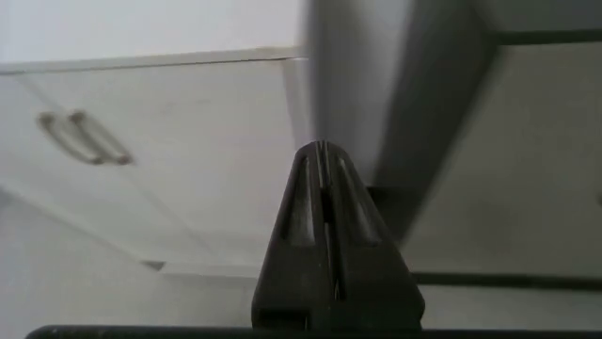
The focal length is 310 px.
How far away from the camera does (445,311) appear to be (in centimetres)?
85.1

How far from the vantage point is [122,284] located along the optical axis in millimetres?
1026

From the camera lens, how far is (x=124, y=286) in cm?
102.3

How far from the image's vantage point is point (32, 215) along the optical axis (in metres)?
1.182

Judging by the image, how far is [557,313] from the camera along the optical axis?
87.0 centimetres

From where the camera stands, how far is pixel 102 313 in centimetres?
98.4

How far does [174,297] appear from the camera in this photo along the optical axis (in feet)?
3.209

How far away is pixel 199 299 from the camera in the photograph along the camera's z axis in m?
0.961
